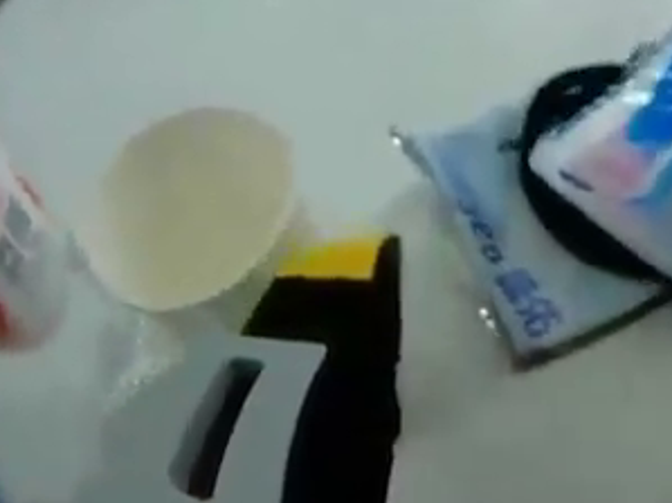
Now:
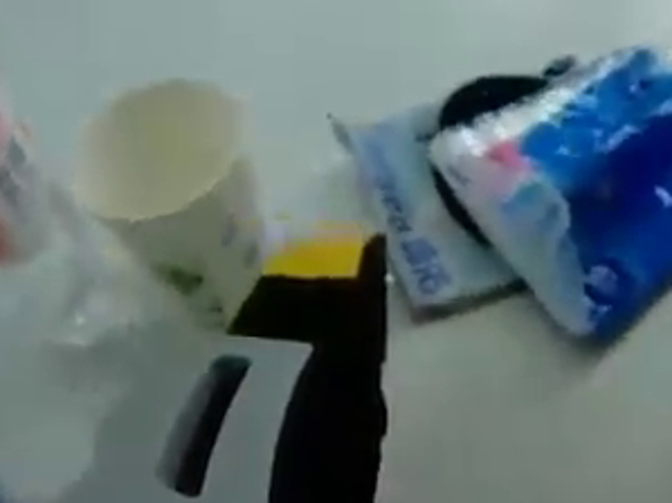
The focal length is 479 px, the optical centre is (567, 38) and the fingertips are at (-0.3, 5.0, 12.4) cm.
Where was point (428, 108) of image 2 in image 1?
[511, 112]
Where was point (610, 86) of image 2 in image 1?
out of view
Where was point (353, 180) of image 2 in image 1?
[433, 206]
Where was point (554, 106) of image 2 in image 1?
[647, 86]
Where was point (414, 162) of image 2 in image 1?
[501, 176]
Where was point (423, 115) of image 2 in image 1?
[507, 120]
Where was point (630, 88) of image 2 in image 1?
out of view
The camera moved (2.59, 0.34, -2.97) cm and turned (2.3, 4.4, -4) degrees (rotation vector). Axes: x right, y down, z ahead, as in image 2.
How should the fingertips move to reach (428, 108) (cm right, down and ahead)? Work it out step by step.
Same point in image 1: (511, 112)
Lens distortion: too large to triangulate
Estimated depth ≈ 25.8 cm
Right of the camera ≈ -7.8 cm
Down from the camera ≈ 3.9 cm
Offset = (right, down, depth) - fingertips = (-7.8, 3.9, 25.8) - (-0.3, 5.0, 12.4) = (-7.5, -1.1, 13.4) cm
Would closing now pinch that exact spot? no
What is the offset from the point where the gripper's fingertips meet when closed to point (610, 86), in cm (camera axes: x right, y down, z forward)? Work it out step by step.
Same point in image 1: out of view, so can't triangulate
Estimated depth ≈ 23.9 cm
Right of the camera = (x - centre x) · depth / focal length = (610 - 567) · 23.9 / 479 = 2.1 cm
Down from the camera = (y - centre y) · depth / focal length = (86 - 38) · 23.9 / 479 = 2.4 cm
Offset = (right, down, depth) - fingertips = (2.1, 2.4, 23.9) - (-0.3, 5.0, 12.4) = (2.4, -2.6, 11.5) cm
Would closing now pinch that exact spot? no
